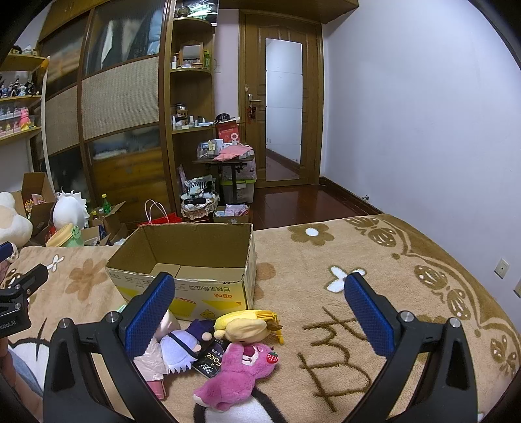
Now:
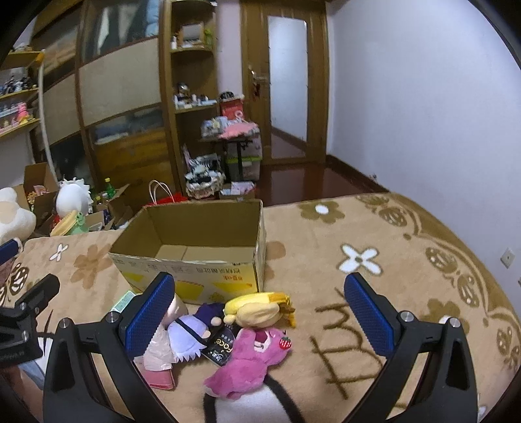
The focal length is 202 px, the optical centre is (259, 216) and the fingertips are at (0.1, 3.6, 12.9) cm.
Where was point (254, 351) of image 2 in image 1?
[242, 364]
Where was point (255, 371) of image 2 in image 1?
[243, 383]
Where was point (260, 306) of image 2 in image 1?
[247, 322]
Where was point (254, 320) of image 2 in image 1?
[242, 334]
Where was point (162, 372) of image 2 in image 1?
[154, 382]
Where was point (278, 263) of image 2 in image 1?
[268, 284]
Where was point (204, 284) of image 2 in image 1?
[195, 301]
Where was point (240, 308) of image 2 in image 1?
[228, 324]
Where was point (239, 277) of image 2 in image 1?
[229, 295]
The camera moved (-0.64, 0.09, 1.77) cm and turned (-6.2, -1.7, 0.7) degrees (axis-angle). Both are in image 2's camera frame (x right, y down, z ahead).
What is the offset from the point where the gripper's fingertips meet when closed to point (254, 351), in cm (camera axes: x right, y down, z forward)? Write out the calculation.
In image 1: (242, 364)
Lens distortion: too large to triangulate
Estimated depth ≈ 18.7 cm
Right of the camera ≈ -0.6 cm
Down from the camera ≈ 15.1 cm
From the fingertips = (right, down, depth) - fingertips = (-0.6, 15.1, 18.7) - (0.1, 3.6, 12.9) = (-0.7, 11.5, 5.8) cm
Between the fingers? no
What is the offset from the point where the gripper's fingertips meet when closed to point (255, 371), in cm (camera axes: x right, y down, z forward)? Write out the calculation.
In image 1: (243, 383)
Lens distortion: too large to triangulate
Estimated depth ≈ 16.8 cm
Right of the camera ≈ -0.5 cm
Down from the camera ≈ 16.6 cm
From the fingertips = (right, down, depth) - fingertips = (-0.5, 16.6, 16.8) - (0.1, 3.6, 12.9) = (-0.6, 13.0, 3.9) cm
Between the fingers? no
